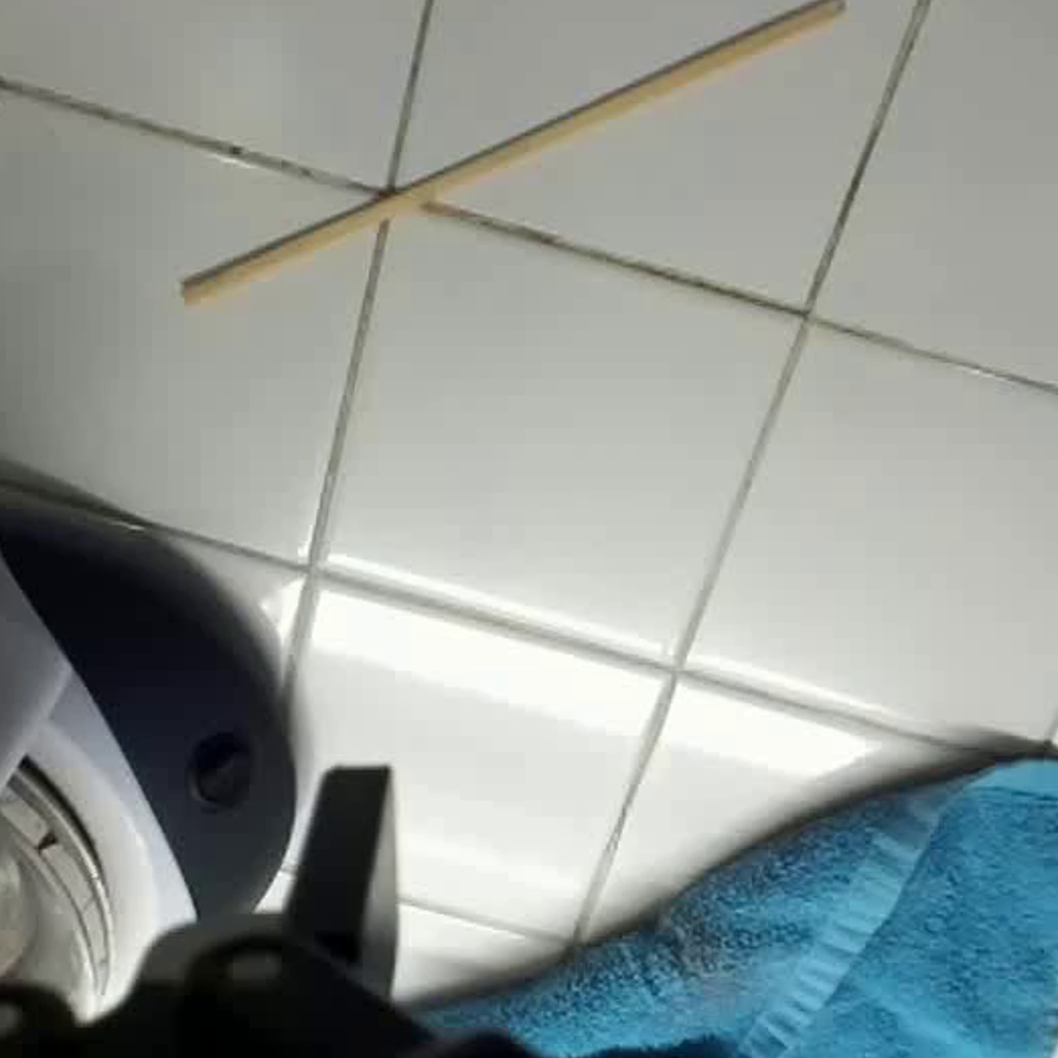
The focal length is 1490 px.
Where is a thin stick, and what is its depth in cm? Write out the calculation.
Position in the image: (511, 155)
Edge pixels: (183, 296), (844, 2)
Size in the image = sqrt((844 - 183)^2 + (296 - 2)^2) = 723 px
Real size ≈ 17.7 cm
Depth = focal length * real size / size in the image = 1490 * 17.7 / 723 = 36.5 cm
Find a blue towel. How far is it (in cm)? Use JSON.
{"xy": [872, 969], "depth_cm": 46.1}
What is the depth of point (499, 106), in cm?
35.7
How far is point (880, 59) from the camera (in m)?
0.34
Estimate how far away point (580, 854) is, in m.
0.47
